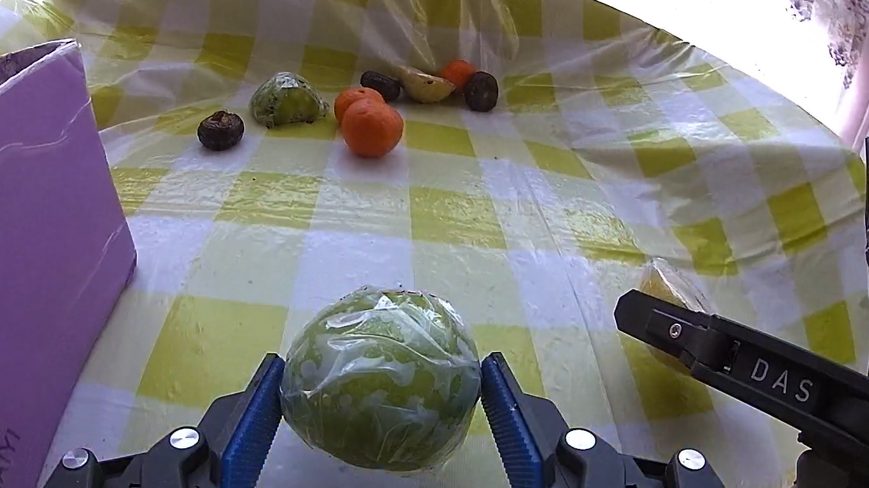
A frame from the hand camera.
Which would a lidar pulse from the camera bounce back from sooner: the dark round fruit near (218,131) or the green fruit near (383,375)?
The green fruit.
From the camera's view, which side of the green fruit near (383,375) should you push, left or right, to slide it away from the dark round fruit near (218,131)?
Left.
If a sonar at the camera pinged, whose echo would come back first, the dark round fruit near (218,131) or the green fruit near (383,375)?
The green fruit.
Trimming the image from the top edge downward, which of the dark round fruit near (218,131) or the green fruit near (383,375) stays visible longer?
The green fruit.
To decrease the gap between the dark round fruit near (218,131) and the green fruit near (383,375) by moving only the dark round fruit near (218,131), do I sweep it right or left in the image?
Right.
